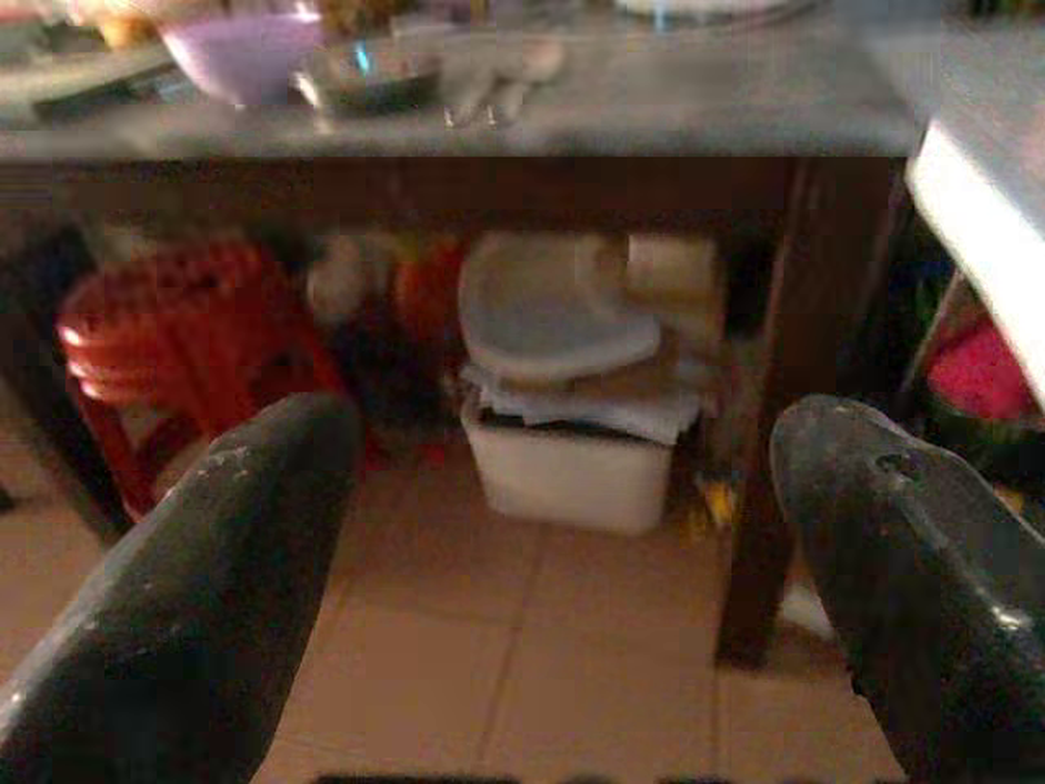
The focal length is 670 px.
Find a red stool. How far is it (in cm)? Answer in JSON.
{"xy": [201, 334], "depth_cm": 78.9}
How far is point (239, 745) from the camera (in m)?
0.066
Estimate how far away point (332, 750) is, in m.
0.809
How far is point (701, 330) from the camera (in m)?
0.954
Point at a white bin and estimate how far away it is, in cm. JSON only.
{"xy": [557, 477], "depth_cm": 95.8}
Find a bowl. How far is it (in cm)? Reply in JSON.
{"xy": [240, 57], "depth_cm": 53.2}
